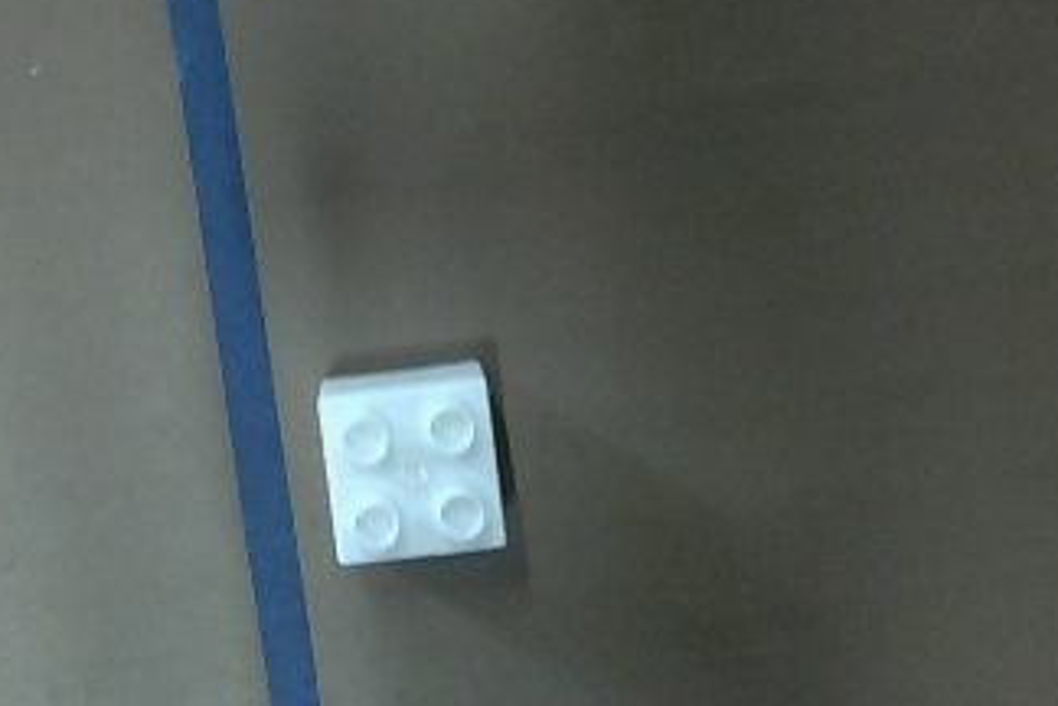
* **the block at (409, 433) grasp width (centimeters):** 3.2
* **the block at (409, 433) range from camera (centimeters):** 28.8
